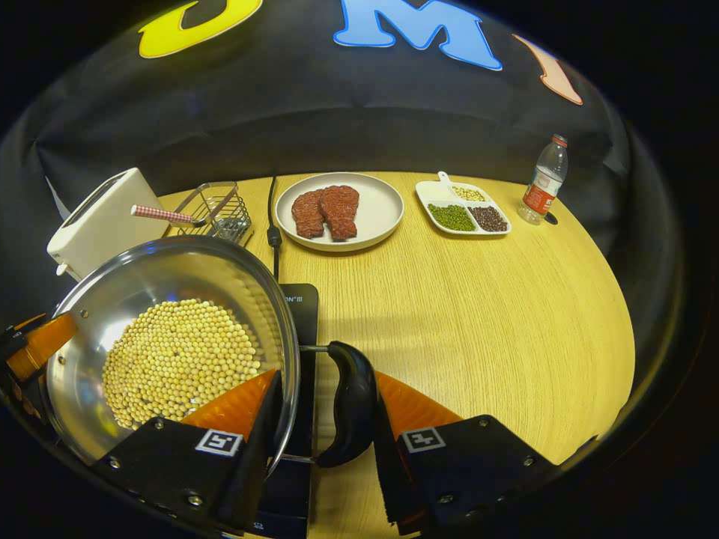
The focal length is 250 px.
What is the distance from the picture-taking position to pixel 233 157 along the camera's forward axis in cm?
43.5

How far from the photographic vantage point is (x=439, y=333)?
0.272 m

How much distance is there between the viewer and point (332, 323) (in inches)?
11.00

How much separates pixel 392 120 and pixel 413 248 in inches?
11.74

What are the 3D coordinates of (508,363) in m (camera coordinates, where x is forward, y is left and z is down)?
(0.240, -0.195, 0.129)

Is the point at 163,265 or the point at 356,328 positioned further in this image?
the point at 356,328

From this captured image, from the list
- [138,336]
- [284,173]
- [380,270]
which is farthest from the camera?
[284,173]

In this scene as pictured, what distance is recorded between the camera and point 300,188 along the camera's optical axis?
0.425 meters

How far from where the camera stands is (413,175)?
20.22 inches

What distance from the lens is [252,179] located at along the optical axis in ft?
1.676

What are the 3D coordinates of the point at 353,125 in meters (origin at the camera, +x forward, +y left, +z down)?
(0.396, -0.002, -0.322)

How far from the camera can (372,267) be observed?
0.338 metres

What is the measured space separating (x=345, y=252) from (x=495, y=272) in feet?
0.784

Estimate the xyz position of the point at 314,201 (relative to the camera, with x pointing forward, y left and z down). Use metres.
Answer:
(0.406, 0.076, -0.137)

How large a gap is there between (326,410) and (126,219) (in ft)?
1.451

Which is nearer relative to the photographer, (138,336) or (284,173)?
(138,336)

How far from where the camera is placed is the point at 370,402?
9.9 cm

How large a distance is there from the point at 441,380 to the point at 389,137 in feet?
1.592

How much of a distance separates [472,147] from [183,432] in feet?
2.071

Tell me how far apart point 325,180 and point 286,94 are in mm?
220

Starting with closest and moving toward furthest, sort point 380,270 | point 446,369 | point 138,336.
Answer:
point 138,336 < point 446,369 < point 380,270

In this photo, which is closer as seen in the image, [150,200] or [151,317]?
[151,317]

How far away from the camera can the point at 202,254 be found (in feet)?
0.542
